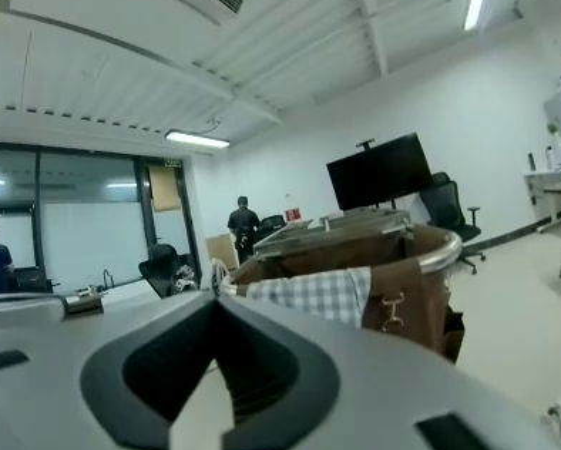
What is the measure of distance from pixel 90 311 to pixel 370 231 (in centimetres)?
198.3

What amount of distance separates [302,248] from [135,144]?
334.1 cm

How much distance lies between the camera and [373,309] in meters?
0.315

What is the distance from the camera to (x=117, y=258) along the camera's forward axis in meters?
2.670

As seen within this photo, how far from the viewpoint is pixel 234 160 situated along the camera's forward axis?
4.142 meters

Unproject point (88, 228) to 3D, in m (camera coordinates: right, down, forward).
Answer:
(-2.682, 0.177, 2.314)

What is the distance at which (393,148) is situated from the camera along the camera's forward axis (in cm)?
262.1

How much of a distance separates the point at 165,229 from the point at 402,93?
172.59 inches

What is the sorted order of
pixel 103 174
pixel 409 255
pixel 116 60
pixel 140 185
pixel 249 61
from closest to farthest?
pixel 409 255
pixel 116 60
pixel 249 61
pixel 103 174
pixel 140 185

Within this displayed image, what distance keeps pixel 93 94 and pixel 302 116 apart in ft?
10.396

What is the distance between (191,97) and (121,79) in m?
0.986

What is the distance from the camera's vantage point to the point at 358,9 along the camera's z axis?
160.7 cm

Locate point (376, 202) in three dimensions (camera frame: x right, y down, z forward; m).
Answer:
(1.262, -0.254, 2.853)

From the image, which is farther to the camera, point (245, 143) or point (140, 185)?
point (245, 143)

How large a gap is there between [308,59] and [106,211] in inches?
142.82

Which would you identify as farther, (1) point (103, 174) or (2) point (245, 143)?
(2) point (245, 143)

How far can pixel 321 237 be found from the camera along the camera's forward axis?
645mm

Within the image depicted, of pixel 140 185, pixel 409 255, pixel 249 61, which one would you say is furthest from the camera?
pixel 140 185

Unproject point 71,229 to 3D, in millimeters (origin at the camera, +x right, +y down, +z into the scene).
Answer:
(-2798, 214, 2090)

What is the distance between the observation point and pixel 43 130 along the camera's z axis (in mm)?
1421

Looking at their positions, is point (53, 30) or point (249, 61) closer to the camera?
point (53, 30)

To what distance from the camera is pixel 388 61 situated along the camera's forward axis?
2.658 m

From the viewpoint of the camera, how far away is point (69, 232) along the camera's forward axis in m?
2.051
